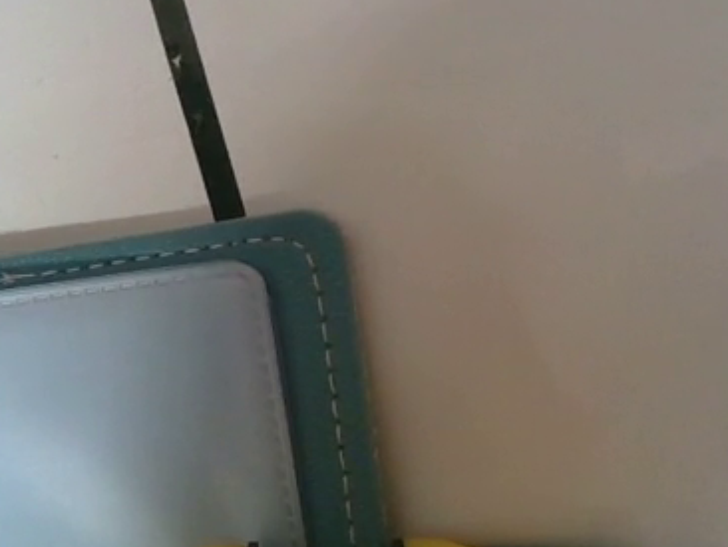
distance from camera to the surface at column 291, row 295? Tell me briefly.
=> The distance between the lens and the surface at column 291, row 295 is 0.091 m.
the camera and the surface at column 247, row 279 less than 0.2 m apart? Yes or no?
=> Yes.
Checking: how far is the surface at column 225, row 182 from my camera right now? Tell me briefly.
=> The surface at column 225, row 182 sits 0.092 m from the camera.
